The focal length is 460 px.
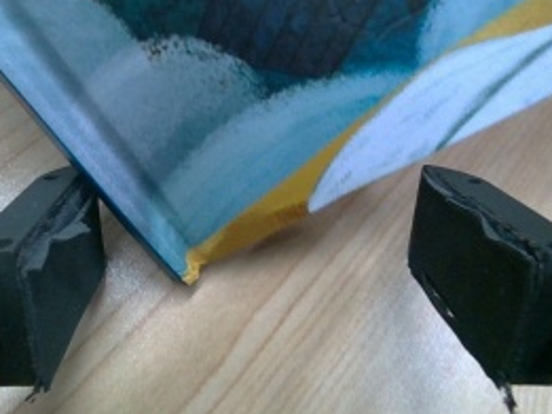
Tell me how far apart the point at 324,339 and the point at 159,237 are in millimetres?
45

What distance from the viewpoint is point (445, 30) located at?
0.096 m

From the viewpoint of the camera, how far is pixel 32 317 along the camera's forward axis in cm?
6.3

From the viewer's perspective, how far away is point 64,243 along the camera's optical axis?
71mm

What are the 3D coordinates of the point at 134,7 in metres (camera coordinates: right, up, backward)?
(-0.026, 0.037, -0.081)

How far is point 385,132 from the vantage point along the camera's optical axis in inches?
4.07

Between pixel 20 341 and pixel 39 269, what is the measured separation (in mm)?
11

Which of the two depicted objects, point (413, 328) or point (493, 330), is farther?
point (413, 328)

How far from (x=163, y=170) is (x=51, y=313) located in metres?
0.039

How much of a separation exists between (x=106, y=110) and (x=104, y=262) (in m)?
0.034

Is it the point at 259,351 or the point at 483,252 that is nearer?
the point at 483,252

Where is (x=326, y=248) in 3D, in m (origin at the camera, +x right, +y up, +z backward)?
(0.012, -0.010, -0.117)

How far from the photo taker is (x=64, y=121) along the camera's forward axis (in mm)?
86

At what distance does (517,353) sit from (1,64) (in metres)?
0.100

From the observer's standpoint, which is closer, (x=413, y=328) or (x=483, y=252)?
(x=483, y=252)

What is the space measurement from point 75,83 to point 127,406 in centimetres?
6.6

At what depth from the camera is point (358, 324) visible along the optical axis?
0.112 meters

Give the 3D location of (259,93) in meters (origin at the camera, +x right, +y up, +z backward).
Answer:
(-0.004, 0.023, -0.094)

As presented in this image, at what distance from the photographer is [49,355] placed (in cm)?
6.9

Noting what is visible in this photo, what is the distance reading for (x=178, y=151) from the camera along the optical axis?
0.095 m

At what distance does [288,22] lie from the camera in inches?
3.47
